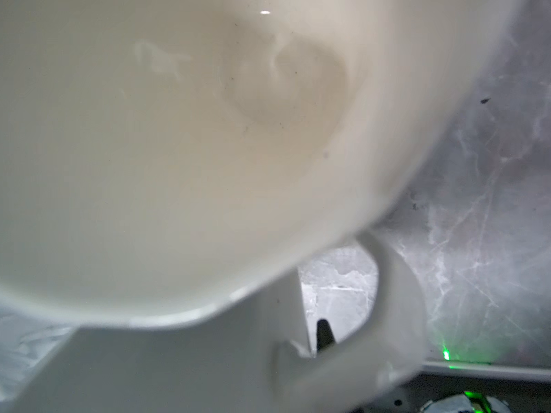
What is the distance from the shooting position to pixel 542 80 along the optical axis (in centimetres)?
9.7

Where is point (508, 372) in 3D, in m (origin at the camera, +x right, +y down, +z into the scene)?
(0.170, 0.114, 0.151)

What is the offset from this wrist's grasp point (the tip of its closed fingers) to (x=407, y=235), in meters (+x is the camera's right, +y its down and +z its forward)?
(0.070, -0.031, 0.038)

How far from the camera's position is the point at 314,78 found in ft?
0.382

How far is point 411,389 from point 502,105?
187 mm

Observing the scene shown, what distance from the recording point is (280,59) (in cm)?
11.7

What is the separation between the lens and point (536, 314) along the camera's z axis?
0.135 m

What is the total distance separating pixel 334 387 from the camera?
0.217 ft

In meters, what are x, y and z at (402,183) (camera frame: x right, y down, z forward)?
(0.074, -0.012, 0.125)

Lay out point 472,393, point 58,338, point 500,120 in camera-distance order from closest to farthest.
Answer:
1. point 500,120
2. point 472,393
3. point 58,338

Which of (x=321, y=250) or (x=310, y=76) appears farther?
(x=321, y=250)

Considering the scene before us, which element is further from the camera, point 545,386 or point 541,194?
point 545,386

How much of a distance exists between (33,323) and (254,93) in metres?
0.235

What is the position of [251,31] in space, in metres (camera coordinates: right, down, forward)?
(-0.011, -0.082, 0.115)

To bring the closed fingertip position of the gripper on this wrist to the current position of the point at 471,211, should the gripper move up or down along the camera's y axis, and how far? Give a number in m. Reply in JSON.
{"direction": "up", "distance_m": 0.045}

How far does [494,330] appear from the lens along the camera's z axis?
0.471 feet

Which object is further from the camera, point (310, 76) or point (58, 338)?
point (58, 338)

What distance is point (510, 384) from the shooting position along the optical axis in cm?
14.8

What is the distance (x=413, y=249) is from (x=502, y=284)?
0.210ft

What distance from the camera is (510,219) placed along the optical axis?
0.392 feet

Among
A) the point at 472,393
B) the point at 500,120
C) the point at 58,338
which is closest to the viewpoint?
the point at 500,120

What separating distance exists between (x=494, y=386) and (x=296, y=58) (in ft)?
0.795

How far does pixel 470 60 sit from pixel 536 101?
4.1 centimetres

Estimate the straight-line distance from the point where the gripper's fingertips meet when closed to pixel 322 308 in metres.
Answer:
0.072

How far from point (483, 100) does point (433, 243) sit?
79 mm

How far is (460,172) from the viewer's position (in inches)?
4.61

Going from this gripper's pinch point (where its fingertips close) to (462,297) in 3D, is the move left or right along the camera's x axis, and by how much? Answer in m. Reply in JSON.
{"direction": "right", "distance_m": 0.113}
